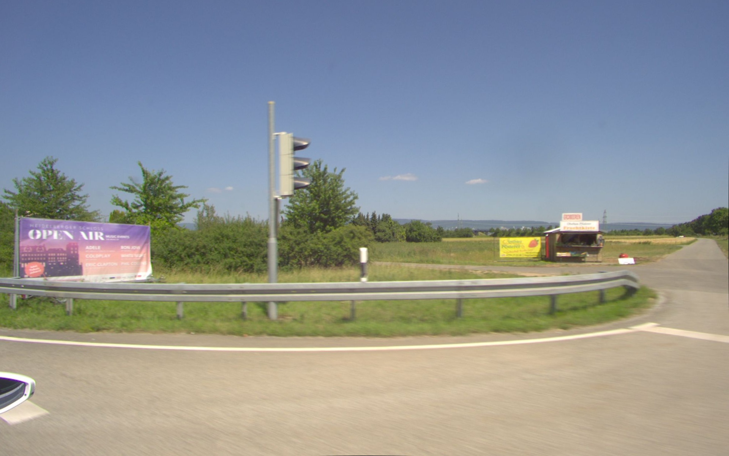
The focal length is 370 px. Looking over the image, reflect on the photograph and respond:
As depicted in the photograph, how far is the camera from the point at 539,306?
27.7ft

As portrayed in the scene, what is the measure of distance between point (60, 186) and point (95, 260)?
18.6m

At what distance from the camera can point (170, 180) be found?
23.0 metres

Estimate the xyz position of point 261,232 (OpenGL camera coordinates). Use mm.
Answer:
(-5575, 125, -20033)

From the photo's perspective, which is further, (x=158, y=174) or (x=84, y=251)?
(x=158, y=174)

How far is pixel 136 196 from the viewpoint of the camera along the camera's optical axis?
22.4 metres

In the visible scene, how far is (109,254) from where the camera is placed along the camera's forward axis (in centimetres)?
1126

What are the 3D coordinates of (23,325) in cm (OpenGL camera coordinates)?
(-607, -154, -663)

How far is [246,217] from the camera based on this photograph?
2065cm

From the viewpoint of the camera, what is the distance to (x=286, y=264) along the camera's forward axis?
65.9 ft

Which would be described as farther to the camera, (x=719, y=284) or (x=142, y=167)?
(x=142, y=167)

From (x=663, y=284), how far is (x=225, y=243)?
18.7 meters

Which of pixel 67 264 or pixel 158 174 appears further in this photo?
pixel 158 174

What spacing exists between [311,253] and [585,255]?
1975 cm

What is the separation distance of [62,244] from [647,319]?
46.0ft

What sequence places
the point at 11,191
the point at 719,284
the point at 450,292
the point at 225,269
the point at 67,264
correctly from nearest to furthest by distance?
the point at 450,292
the point at 67,264
the point at 719,284
the point at 225,269
the point at 11,191

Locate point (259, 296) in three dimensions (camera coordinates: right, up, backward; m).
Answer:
(-1.81, -1.02, -6.40)

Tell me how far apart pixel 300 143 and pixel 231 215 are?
1571cm

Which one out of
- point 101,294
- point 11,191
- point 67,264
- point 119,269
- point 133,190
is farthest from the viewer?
point 11,191

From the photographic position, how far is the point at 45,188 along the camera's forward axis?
23950mm

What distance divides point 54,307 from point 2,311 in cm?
104

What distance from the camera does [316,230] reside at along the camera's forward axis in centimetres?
2188

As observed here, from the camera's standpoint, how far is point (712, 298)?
9.36 metres
